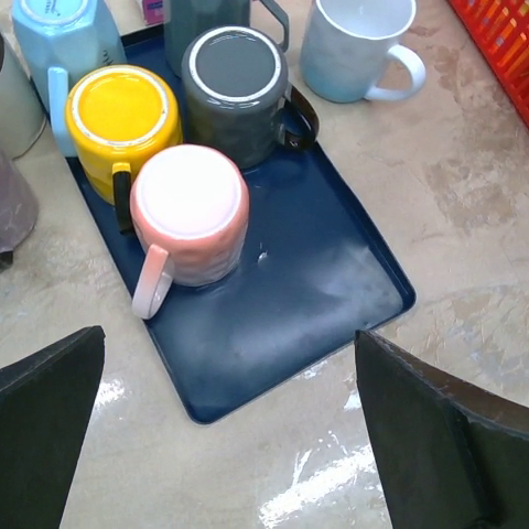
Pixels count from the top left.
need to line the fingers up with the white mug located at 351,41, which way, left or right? Right.
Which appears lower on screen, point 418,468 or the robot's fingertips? Point 418,468.
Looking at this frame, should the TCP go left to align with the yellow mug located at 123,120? Yes.
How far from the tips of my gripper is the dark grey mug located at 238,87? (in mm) 238 mm.
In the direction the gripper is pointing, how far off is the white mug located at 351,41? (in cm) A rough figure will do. 30 cm.
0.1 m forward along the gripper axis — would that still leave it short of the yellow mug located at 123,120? Yes.
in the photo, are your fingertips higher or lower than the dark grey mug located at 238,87 Lower.
